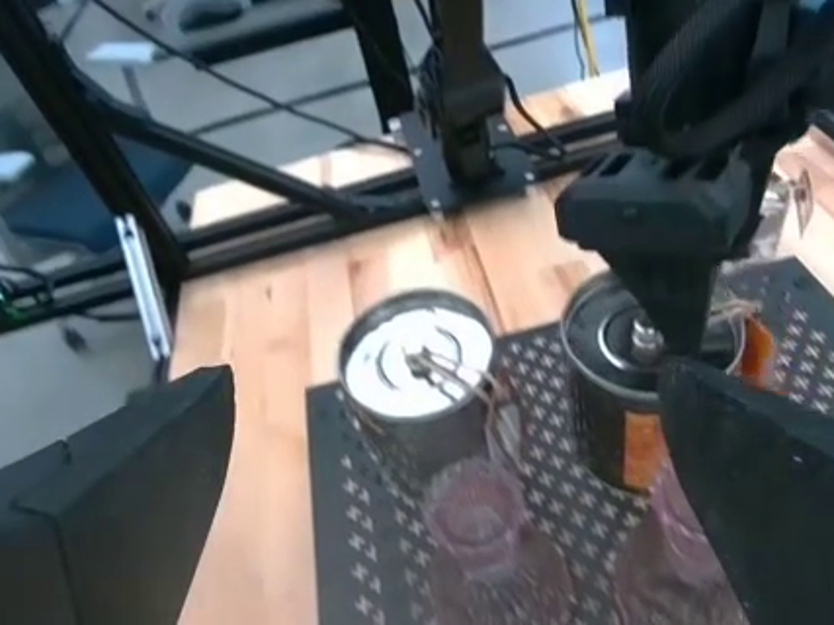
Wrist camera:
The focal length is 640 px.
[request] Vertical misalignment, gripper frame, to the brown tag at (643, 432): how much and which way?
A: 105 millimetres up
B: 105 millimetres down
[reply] B
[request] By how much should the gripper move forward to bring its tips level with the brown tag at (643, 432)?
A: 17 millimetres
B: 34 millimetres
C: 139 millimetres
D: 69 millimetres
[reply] C
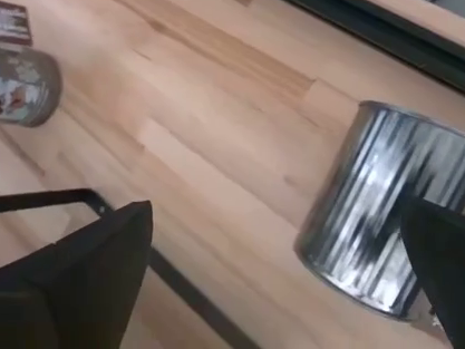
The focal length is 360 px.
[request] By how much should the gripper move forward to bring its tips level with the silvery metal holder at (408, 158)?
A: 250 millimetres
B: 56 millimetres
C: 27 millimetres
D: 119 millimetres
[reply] B
